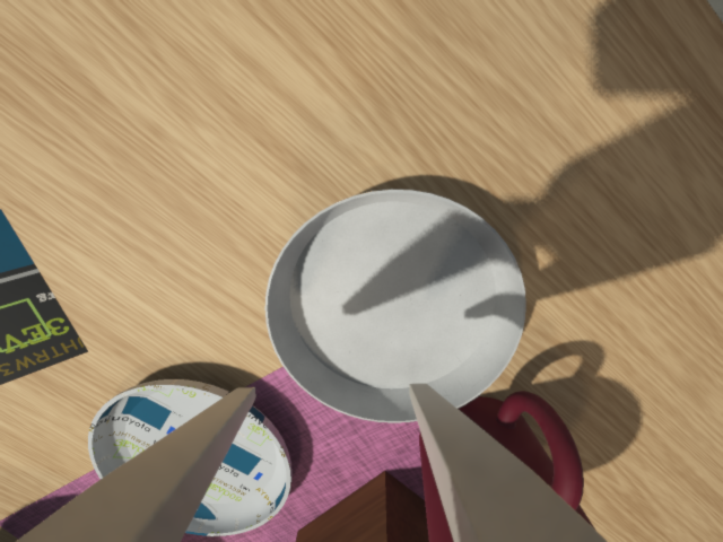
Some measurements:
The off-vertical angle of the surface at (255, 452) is 90 degrees.
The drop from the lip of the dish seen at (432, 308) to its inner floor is 1.9 cm.
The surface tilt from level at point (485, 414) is 88 degrees.
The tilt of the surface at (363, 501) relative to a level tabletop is 90 degrees.
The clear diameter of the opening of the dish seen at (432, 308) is 12.5 cm.
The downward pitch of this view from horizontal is 71 degrees.
